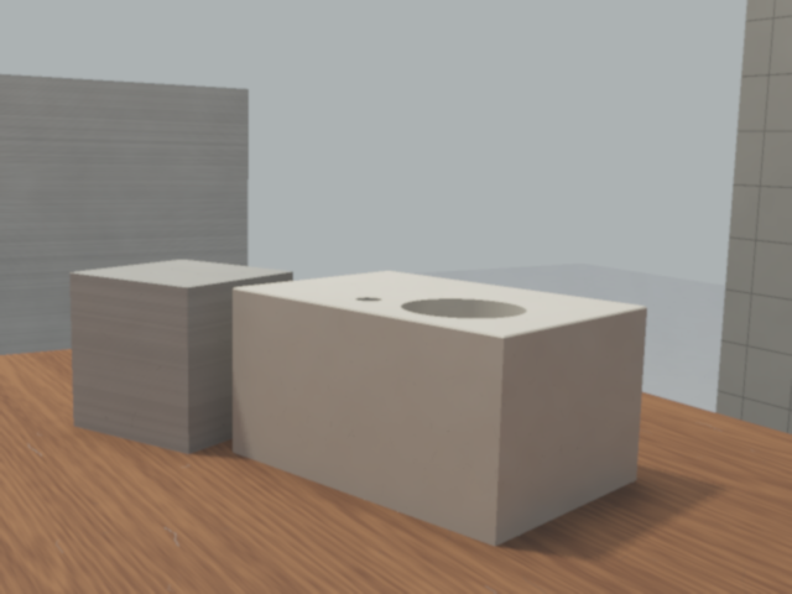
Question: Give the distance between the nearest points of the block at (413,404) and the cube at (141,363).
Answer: 1.1 cm.

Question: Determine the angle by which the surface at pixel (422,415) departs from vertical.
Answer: 0°.

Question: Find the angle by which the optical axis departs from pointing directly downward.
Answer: 81°.

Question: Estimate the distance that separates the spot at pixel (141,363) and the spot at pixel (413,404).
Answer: 12.1 cm.

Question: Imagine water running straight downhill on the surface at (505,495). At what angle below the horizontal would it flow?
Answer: 90°.

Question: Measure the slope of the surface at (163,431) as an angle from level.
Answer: 90°.

